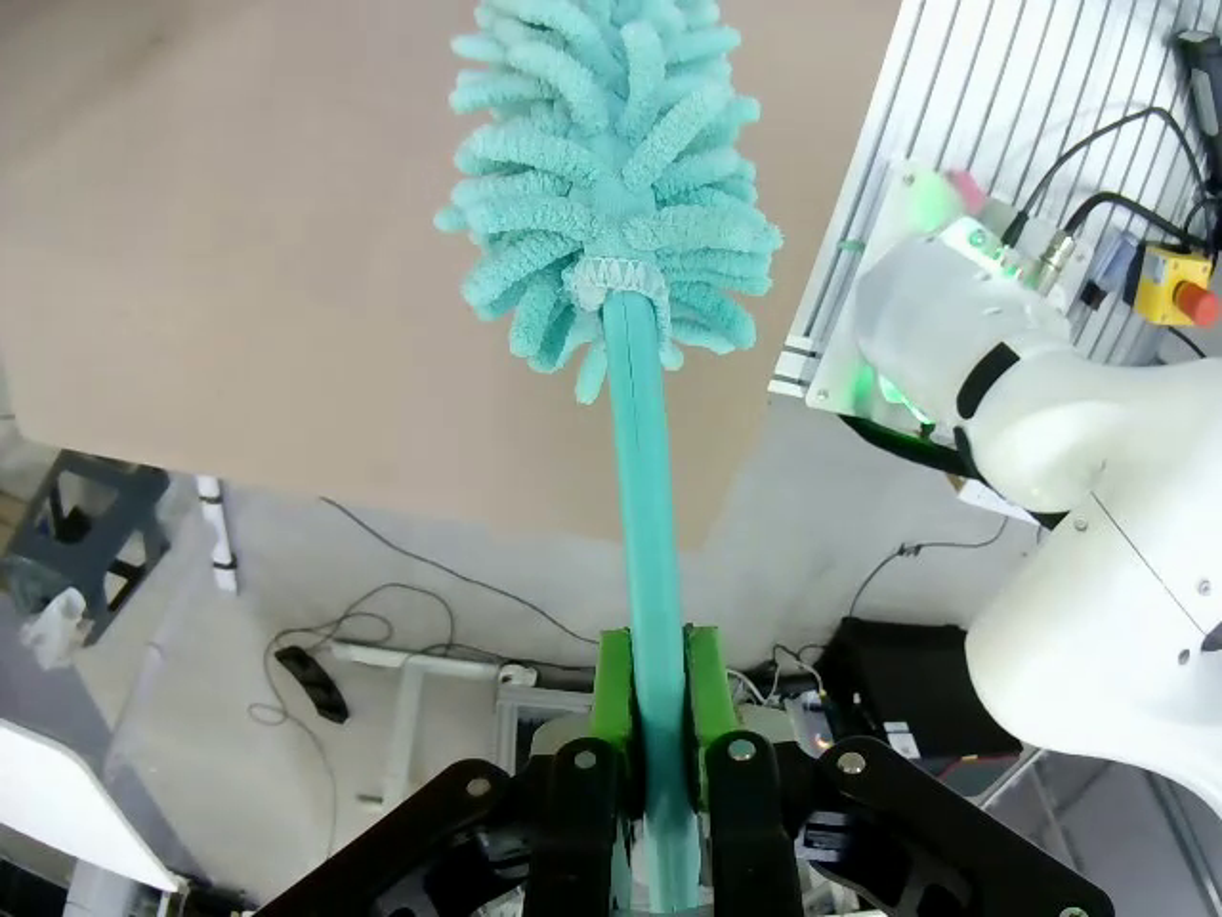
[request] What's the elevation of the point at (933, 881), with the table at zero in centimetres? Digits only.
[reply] 37.3
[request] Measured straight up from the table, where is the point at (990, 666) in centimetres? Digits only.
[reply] 21.1
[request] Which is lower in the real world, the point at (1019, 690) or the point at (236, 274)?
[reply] point at (236, 274)
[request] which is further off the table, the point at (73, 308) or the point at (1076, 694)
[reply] point at (1076, 694)
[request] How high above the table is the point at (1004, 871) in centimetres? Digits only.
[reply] 37.6
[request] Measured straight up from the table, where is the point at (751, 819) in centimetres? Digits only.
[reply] 35.9
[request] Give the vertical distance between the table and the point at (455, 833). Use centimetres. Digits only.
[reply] 35.6
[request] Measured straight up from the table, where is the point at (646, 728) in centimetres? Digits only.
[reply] 33.0
